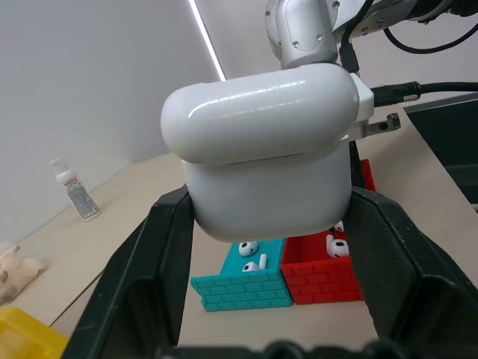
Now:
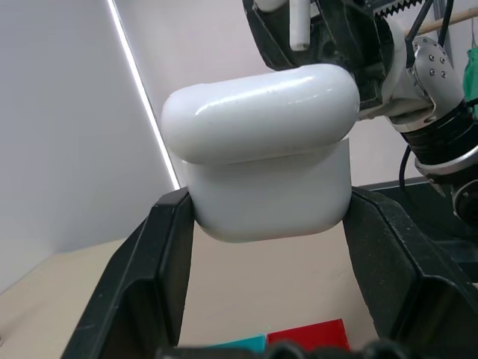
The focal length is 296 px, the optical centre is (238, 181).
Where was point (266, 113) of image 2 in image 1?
moved
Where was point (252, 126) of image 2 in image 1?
moved
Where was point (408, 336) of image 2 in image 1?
on the gripper
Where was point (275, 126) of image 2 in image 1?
moved
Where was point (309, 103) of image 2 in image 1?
moved
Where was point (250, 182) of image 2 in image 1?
moved
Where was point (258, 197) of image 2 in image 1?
moved
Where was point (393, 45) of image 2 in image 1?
out of view
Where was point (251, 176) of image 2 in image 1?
moved
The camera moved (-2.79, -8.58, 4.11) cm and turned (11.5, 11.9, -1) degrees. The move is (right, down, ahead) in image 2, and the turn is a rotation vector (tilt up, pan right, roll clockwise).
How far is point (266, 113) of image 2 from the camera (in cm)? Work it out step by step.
Same point in image 1: it moved, so can't triangulate
Depth by eye ~ 6.9 cm
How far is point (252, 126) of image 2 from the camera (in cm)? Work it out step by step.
Same point in image 1: it moved, so can't triangulate
Depth by eye ~ 7.0 cm
